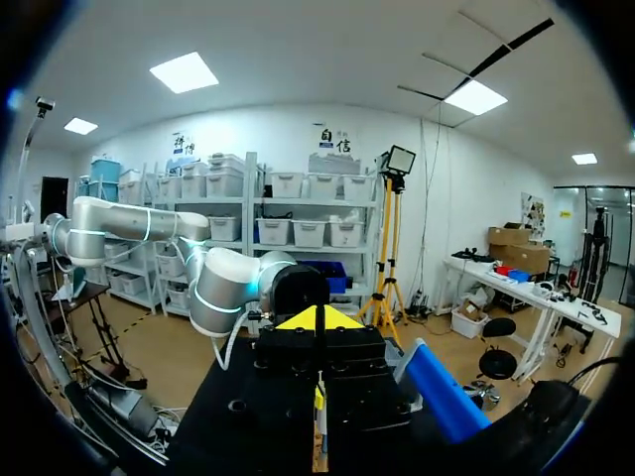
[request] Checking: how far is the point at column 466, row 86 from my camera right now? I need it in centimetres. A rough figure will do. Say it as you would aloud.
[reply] One hundred thirty-two centimetres.
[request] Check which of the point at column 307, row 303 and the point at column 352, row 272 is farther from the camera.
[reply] The point at column 352, row 272.
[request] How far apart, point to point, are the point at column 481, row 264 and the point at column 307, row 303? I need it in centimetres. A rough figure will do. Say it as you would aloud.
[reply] Two hundred twenty-three centimetres.
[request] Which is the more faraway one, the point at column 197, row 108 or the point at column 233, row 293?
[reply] The point at column 197, row 108.
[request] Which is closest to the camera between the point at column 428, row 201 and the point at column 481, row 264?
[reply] The point at column 481, row 264.
